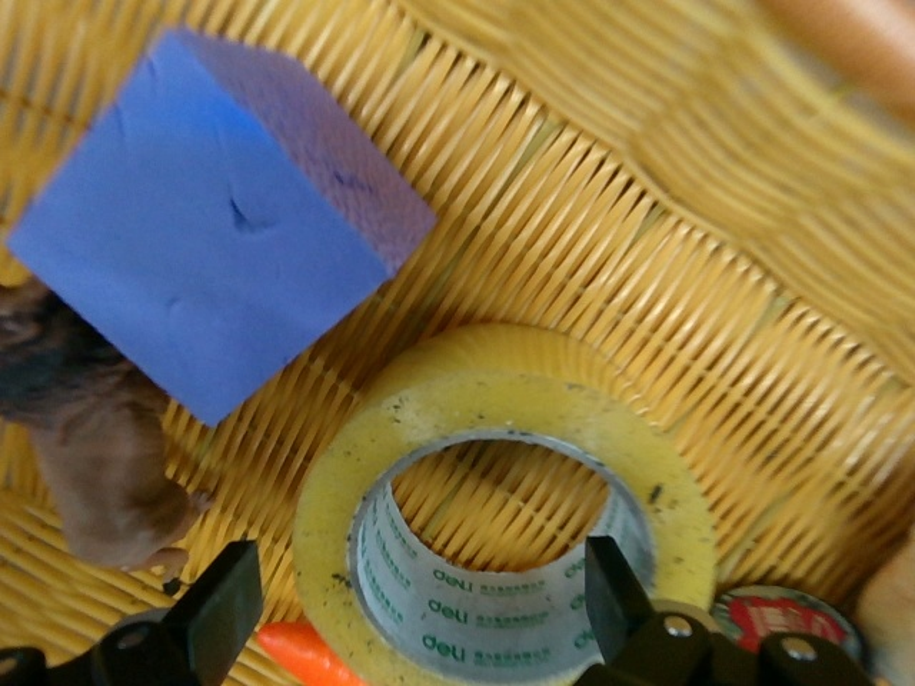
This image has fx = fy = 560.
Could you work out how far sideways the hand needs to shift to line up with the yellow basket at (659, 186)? Right 66mm
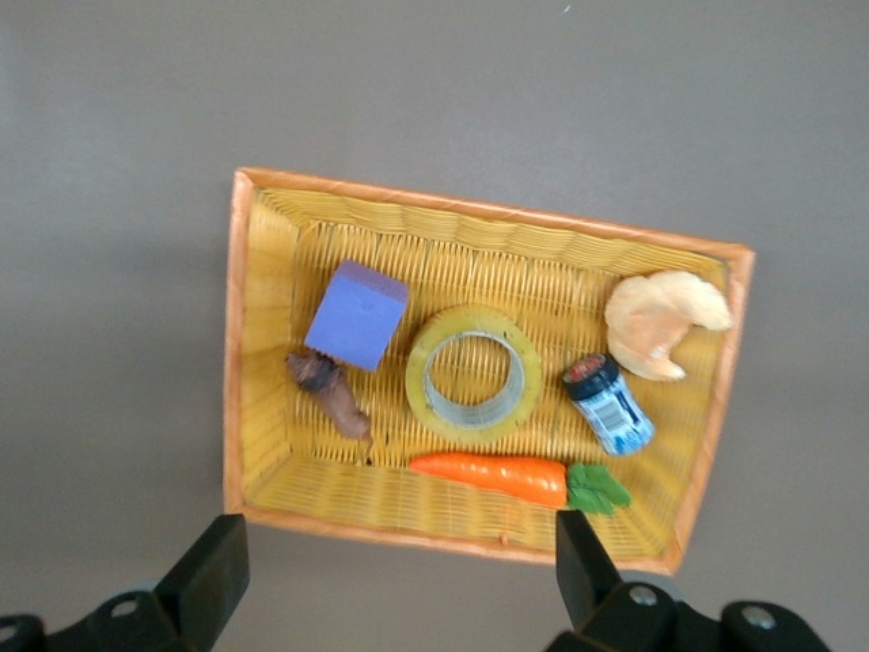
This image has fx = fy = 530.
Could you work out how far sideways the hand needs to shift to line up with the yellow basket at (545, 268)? Right 107mm
